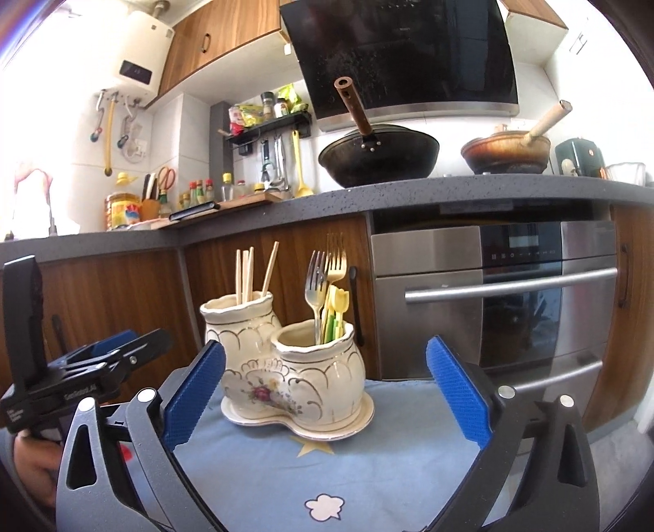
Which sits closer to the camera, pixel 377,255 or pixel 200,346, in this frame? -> pixel 377,255
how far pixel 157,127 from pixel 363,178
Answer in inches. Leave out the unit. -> 44.0
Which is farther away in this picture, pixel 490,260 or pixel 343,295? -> pixel 490,260
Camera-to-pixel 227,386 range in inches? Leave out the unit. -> 9.0
